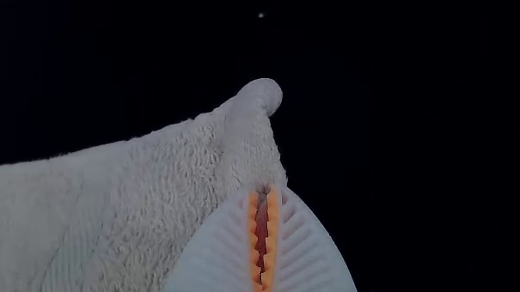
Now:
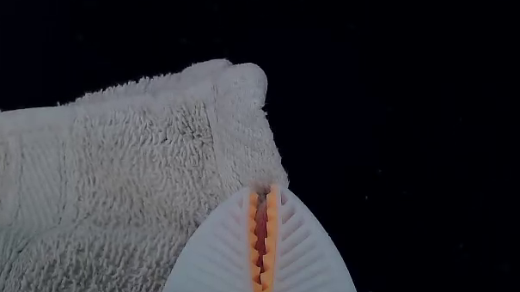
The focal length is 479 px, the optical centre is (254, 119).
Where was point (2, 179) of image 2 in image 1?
out of view
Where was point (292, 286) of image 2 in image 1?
moved
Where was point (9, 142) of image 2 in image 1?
out of view
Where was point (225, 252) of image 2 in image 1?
moved
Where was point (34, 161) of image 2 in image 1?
out of view
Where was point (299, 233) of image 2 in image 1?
moved
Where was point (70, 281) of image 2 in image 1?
out of view
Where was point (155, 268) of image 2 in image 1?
out of view
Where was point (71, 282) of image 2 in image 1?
out of view
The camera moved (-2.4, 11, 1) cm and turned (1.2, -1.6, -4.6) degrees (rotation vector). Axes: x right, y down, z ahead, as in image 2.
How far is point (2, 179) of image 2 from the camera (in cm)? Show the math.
In image 1: out of view, so can't triangulate
Estimated depth ≈ 13.9 cm
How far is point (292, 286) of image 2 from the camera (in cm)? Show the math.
In image 1: it moved, so can't triangulate
Estimated depth ≈ 9.8 cm
